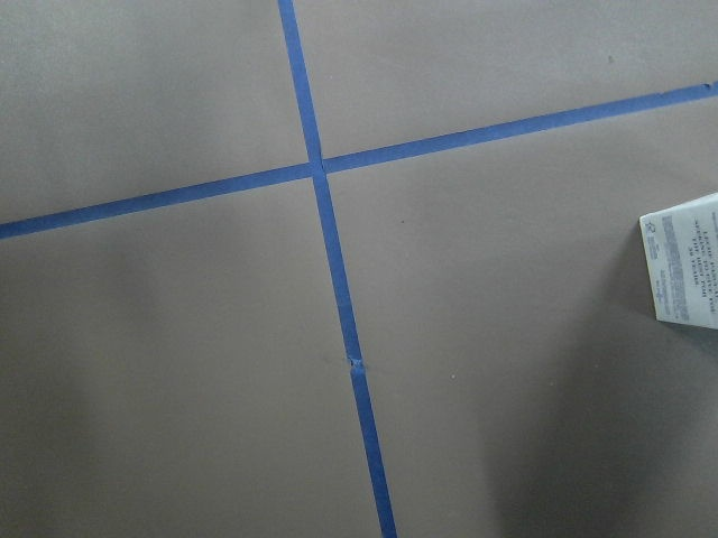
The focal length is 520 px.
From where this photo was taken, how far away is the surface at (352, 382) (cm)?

34.7 centimetres

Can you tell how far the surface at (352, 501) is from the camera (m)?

0.346 metres

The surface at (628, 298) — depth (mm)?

344 millimetres

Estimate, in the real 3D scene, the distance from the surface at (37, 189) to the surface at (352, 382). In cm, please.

24.9 centimetres

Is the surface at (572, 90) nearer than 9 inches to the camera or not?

no

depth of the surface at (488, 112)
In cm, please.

34.7 centimetres

